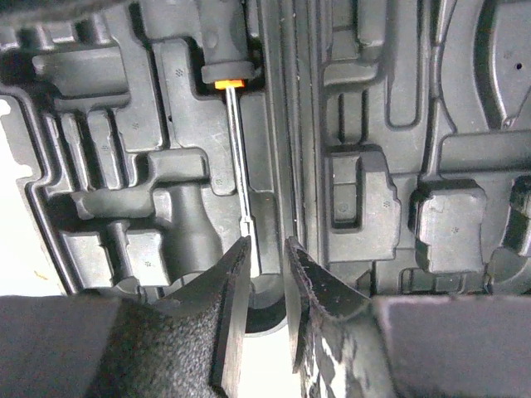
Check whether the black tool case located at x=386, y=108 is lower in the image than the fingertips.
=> no
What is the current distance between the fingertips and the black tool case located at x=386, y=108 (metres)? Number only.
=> 0.095
